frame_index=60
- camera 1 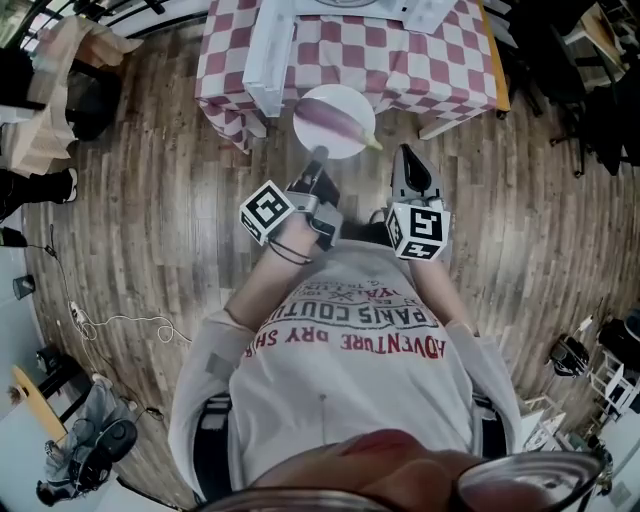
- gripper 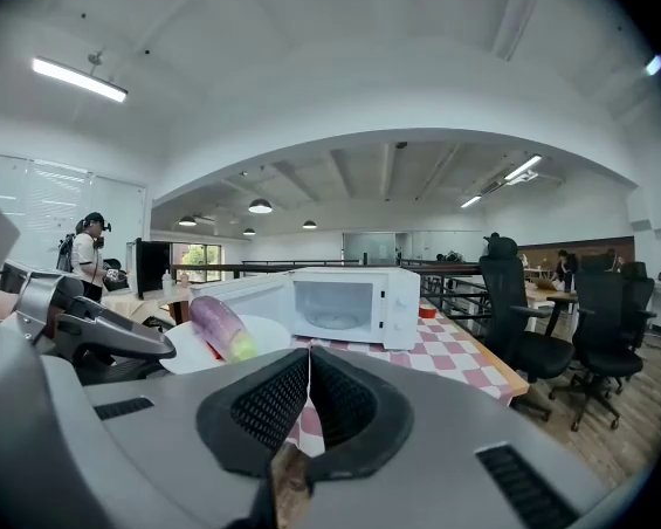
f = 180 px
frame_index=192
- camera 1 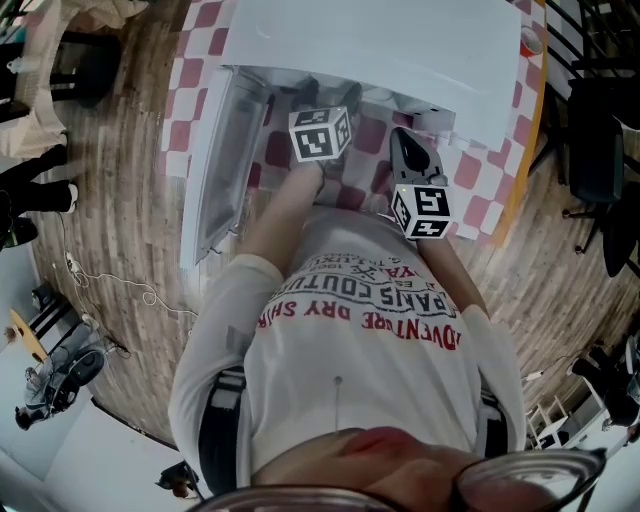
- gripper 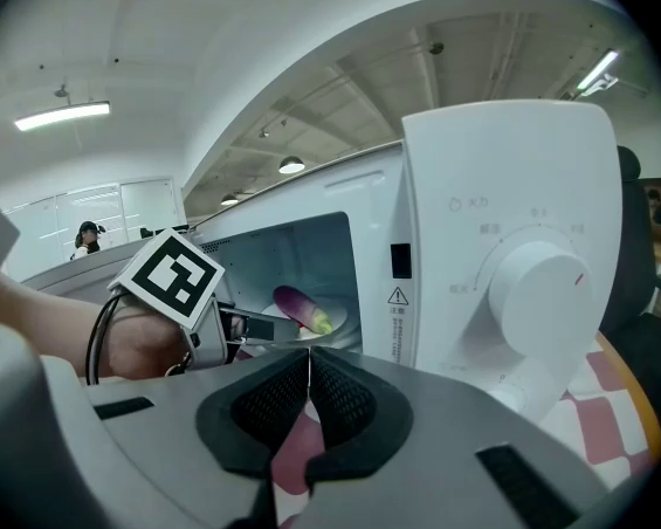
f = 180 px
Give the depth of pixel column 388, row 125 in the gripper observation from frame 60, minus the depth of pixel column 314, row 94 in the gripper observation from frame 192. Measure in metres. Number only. -1.21
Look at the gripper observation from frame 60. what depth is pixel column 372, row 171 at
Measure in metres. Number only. 4.41
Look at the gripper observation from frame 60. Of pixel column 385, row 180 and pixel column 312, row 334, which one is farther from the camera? pixel column 385, row 180
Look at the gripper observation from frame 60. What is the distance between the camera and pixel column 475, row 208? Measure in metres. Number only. 4.96
